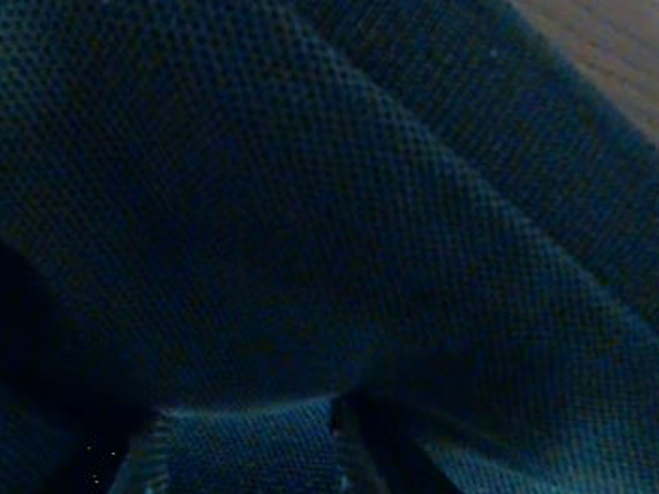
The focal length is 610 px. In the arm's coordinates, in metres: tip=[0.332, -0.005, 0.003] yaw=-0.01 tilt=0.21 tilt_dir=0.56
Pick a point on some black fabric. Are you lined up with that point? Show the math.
Black fabric: pixel (312, 288)
Spot straight below the gripper: (233, 420)
Gap right in the picture ≈ 0.011 m
Gap up in the picture ≈ 0.023 m
Picture right, in the arm's axes = (cos(yaw), sin(yaw)) = (cos(-0.01), sin(-0.01)) = (1.000, -0.010)
Picture up, in the arm's axes = (-sin(yaw), cos(yaw)) = (0.010, 1.000)
Move = gap right × picture right + gap up × picture up = 0.011 × (1.000, -0.010) + 0.023 × (0.010, 1.000) = (0.011, 0.023) m
New position = tip + move = (0.332, -0.005) + (0.011, 0.023) = (0.343, 0.018) m
Distance to move = √(0.011² + 0.023²) = 0.025 m
Lined up (within 0.02 m)? 0.025 ≥ 0.02, so no
